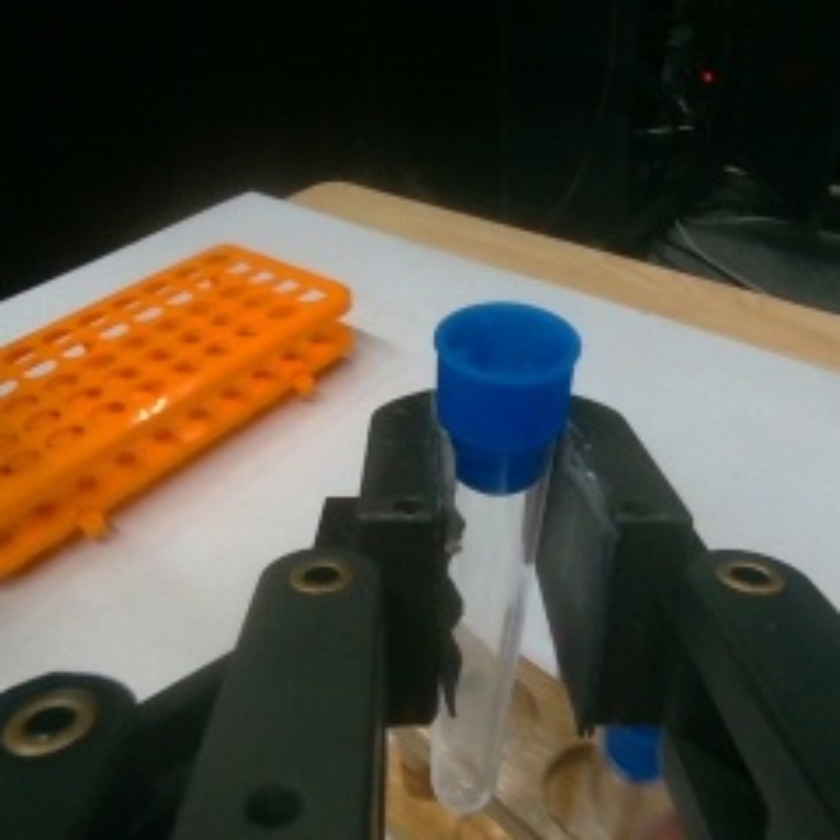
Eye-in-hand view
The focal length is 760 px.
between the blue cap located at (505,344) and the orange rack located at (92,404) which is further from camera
the orange rack

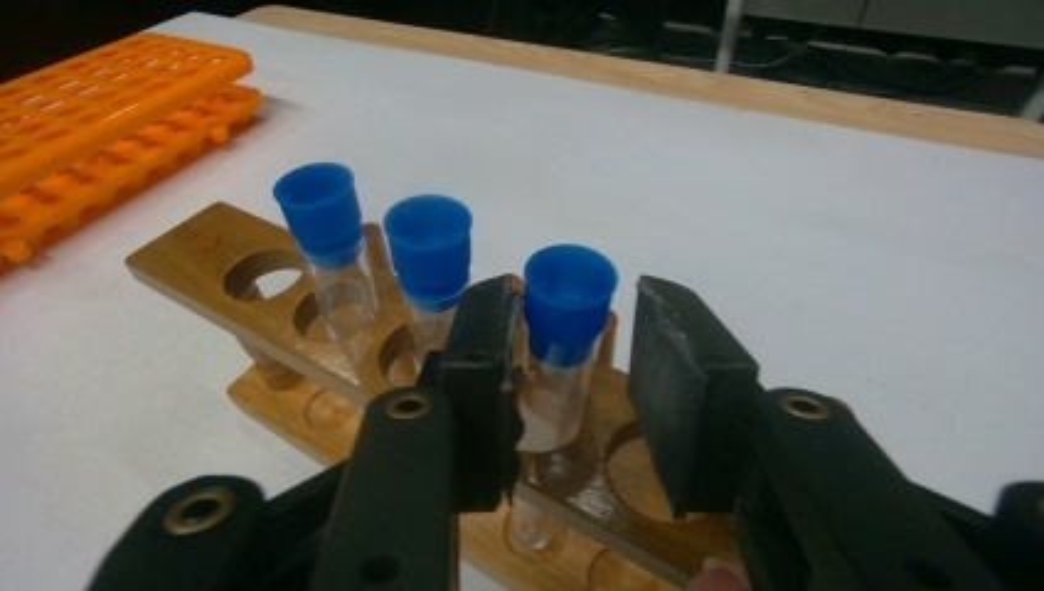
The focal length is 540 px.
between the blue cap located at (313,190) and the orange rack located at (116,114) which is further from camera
the orange rack

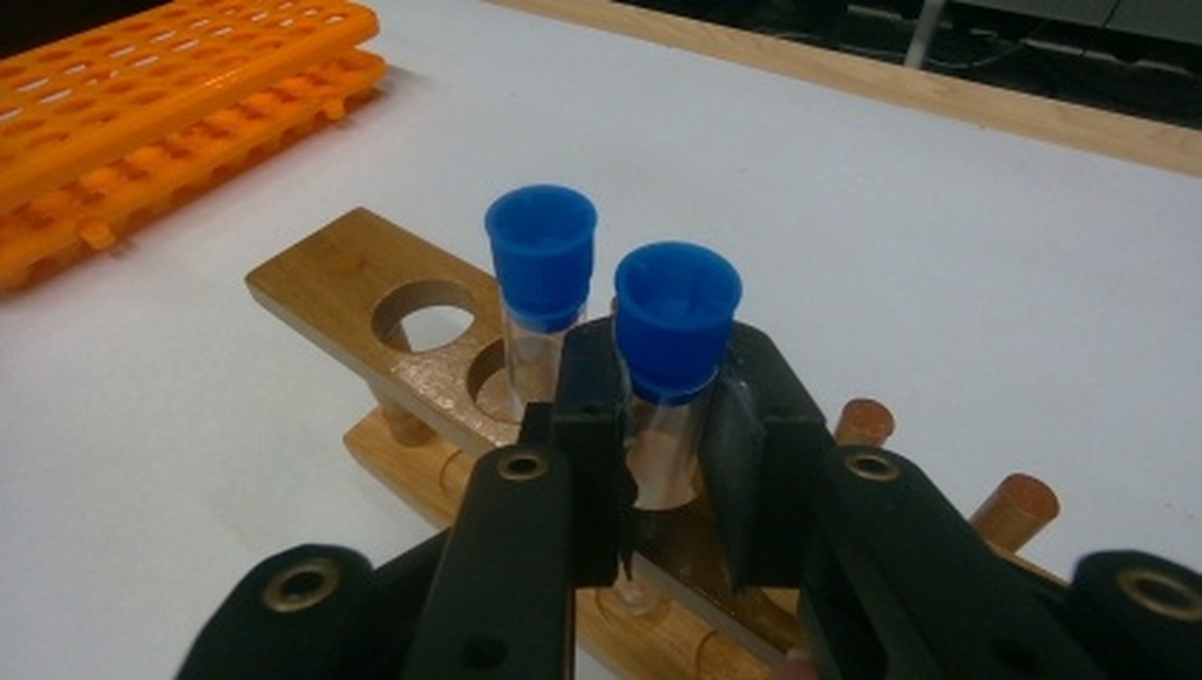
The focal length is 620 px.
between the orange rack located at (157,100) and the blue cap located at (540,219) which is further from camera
the orange rack

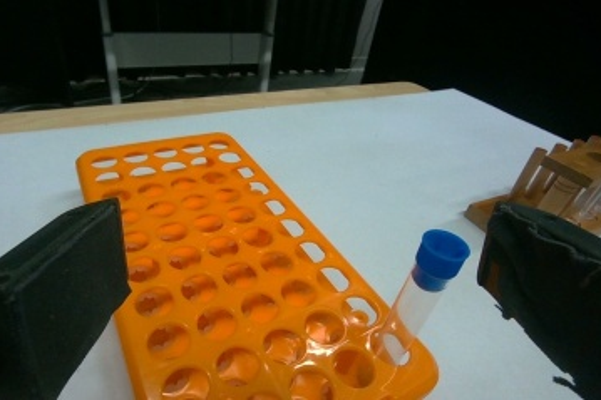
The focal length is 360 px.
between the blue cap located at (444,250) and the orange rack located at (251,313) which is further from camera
the orange rack

